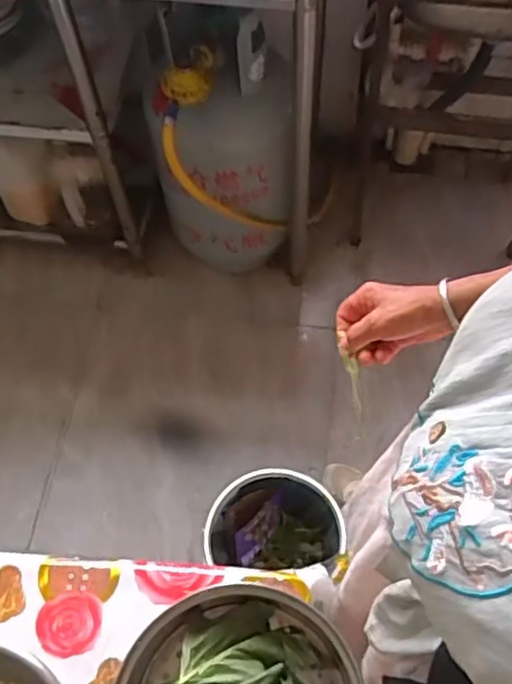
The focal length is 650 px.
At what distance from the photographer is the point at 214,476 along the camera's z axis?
1484 mm

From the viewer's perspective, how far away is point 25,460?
151.3cm

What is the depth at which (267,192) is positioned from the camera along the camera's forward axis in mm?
1413

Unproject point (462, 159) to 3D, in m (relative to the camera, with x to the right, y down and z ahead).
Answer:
(0.649, -0.571, 2.039)

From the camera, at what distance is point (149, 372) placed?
5.263ft

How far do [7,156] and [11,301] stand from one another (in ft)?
1.143

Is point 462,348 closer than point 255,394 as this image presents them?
Yes

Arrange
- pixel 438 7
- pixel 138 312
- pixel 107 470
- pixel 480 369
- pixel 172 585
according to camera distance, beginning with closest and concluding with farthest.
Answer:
pixel 480 369 → pixel 172 585 → pixel 438 7 → pixel 107 470 → pixel 138 312

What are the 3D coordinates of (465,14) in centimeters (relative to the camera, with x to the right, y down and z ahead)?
(35.9, -55.6, 111.5)

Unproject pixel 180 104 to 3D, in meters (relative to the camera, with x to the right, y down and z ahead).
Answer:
(-0.128, -0.407, 1.146)

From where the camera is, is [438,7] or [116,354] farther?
[116,354]

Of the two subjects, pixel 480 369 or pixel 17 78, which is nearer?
pixel 480 369

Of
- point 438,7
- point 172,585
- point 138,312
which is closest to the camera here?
point 172,585

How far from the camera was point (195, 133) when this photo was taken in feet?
4.063

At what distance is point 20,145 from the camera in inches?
56.85

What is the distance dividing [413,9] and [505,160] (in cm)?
96.9

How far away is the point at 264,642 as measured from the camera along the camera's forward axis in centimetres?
77.0

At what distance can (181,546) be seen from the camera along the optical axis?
1.409 meters

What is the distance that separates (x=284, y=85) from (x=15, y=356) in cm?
88.4

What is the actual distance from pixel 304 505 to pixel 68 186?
0.935 meters

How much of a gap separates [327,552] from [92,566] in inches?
22.25

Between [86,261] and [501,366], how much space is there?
1.459 metres

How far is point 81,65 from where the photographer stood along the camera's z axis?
3.803 ft
